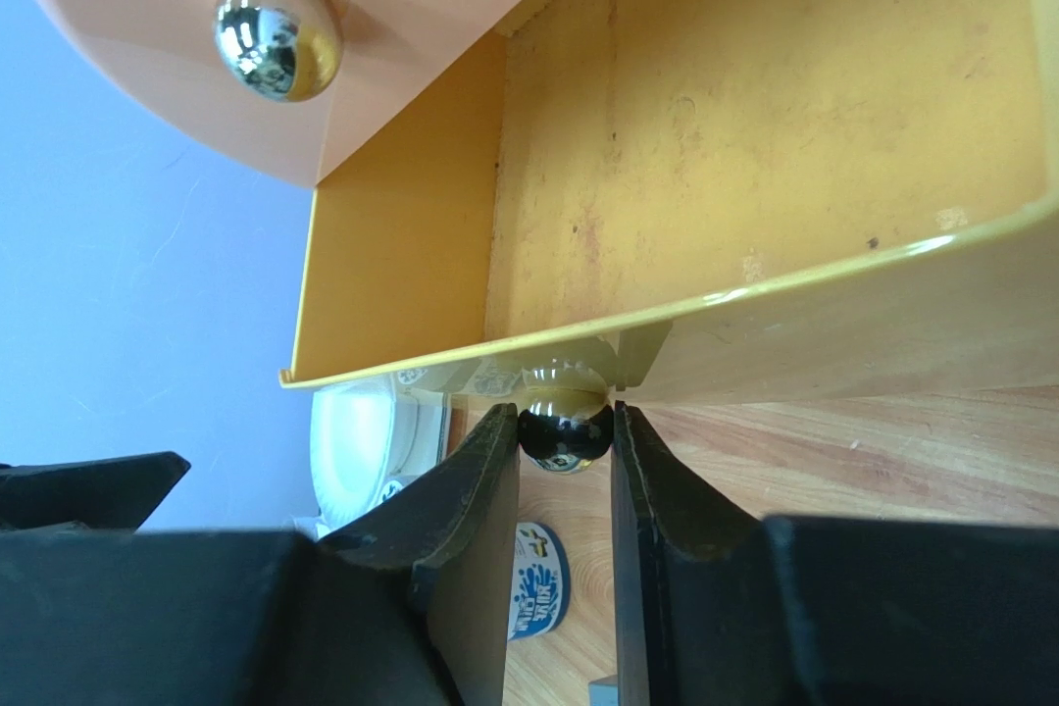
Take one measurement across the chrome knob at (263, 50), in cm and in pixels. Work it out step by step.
Physical size ~ 2.2 cm
Edge pixels: (219, 50), (341, 50)
Apparent size = 341 - 219 = 122 px
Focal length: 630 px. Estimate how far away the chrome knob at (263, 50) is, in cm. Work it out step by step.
Distance = focal length * physical size / apparent size = 630 * 2.2 / 122 = 11.4 cm
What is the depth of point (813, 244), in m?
0.15
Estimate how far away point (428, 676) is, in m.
0.06
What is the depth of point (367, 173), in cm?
22.8
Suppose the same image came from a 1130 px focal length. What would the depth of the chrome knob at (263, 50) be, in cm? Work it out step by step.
Distance = focal length * physical size / apparent size = 1130 * 2.2 / 122 = 20.4 cm
